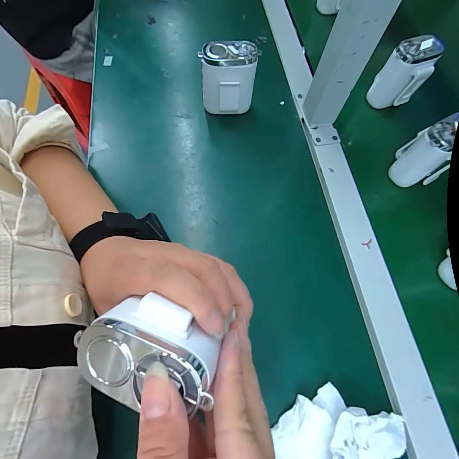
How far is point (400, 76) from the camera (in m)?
0.356
